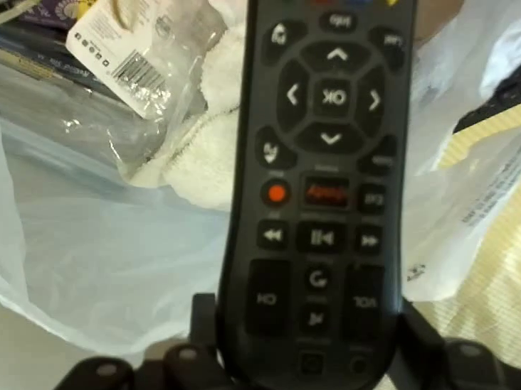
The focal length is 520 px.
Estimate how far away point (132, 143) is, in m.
0.32
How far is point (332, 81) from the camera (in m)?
0.13
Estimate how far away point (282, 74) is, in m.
0.13
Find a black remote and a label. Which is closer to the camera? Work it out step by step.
Black remote: at (311, 278), depth ≈ 13.4 cm
Label: at (140, 45), depth ≈ 27.3 cm
Comparison: 13.4 < 27.3
Closer: black remote
